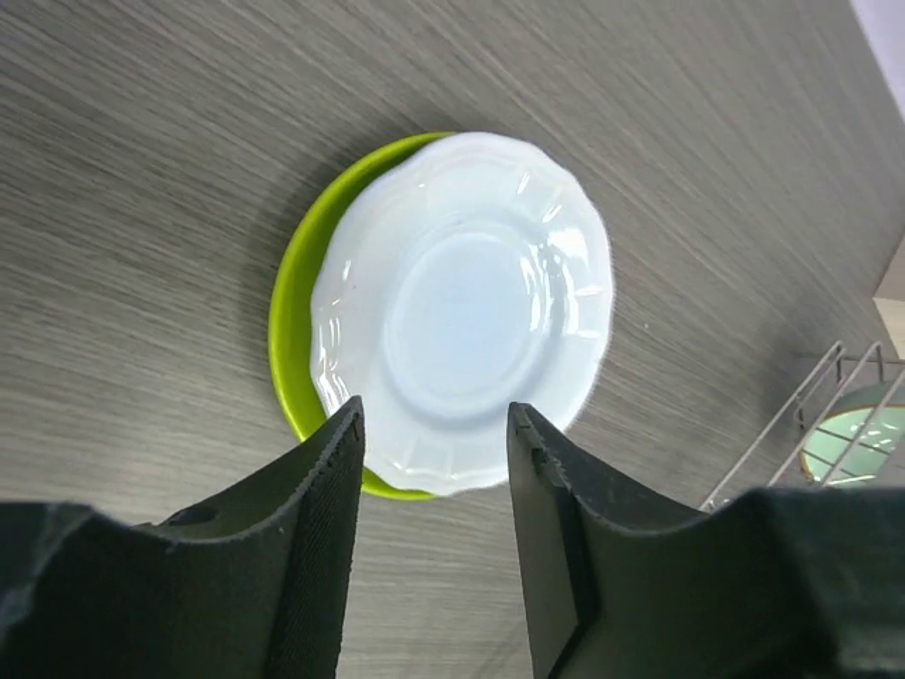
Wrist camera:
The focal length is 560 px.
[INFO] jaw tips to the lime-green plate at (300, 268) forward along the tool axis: 5.8 cm
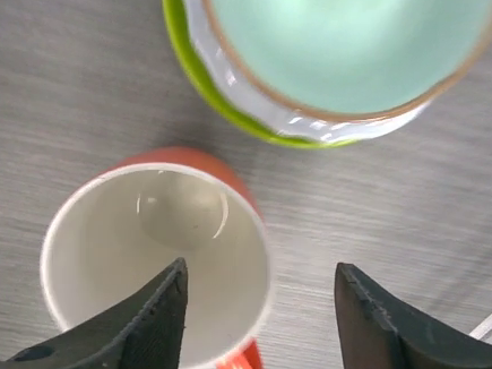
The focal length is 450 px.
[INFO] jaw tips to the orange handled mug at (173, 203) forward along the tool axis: 8.6 cm
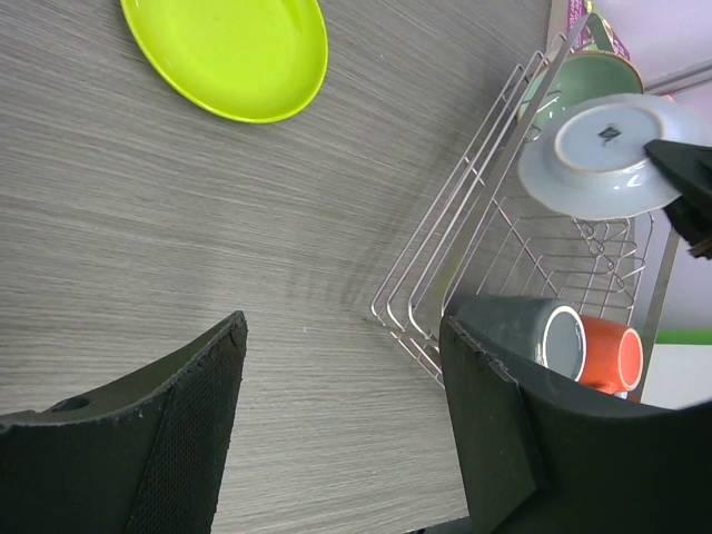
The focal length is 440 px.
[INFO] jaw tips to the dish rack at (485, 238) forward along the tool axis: 25.5 cm
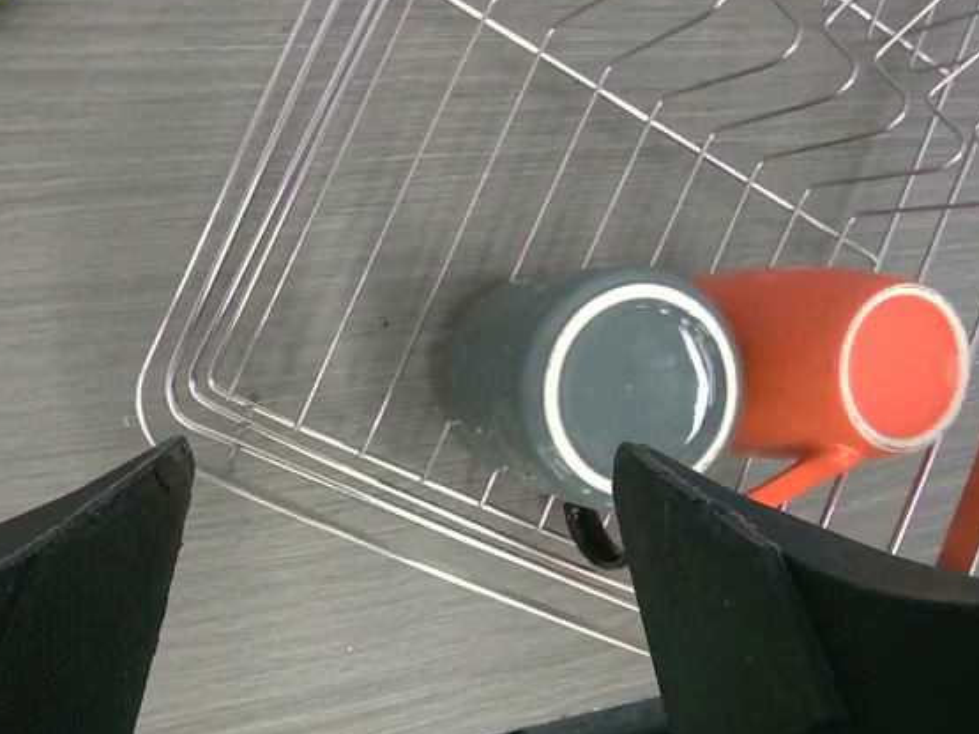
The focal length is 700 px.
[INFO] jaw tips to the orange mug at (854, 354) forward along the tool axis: 6.6 cm
